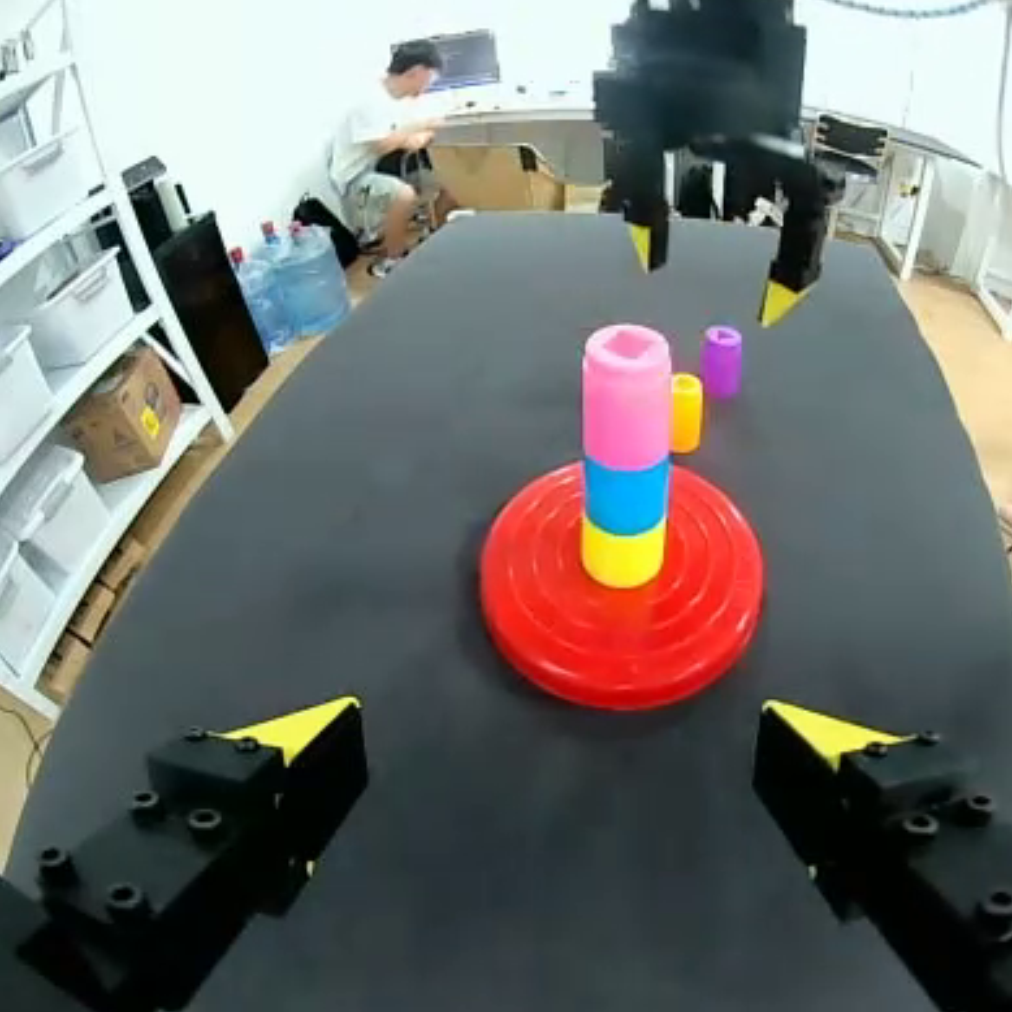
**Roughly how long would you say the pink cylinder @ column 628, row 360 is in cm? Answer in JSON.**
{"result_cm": 6}

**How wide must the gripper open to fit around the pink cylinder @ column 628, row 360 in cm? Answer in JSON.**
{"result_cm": 4}

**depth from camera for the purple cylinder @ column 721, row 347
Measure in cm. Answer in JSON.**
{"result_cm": 41}

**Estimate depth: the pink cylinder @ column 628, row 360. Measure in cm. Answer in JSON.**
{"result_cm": 21}

